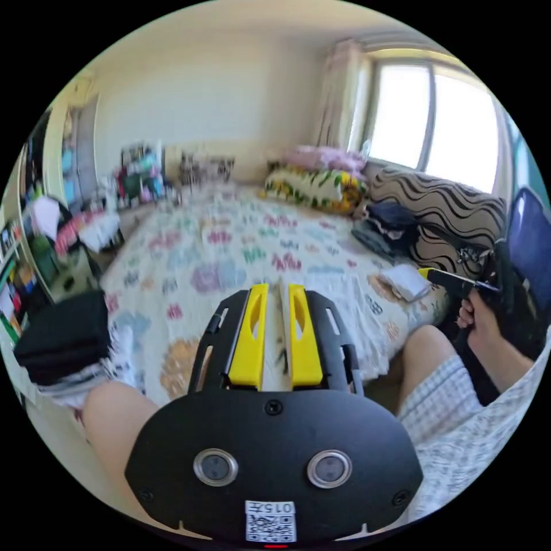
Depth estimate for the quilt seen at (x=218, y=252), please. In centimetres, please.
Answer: Approximately 77.7cm.
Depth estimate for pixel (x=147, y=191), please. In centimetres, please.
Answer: Approximately 150.6cm.
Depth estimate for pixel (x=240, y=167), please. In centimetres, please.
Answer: Approximately 206.7cm.
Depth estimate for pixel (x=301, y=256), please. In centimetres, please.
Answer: Approximately 81.1cm.
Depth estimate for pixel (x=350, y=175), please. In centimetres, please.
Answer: Approximately 128.3cm.
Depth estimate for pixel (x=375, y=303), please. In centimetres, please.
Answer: Approximately 59.9cm.
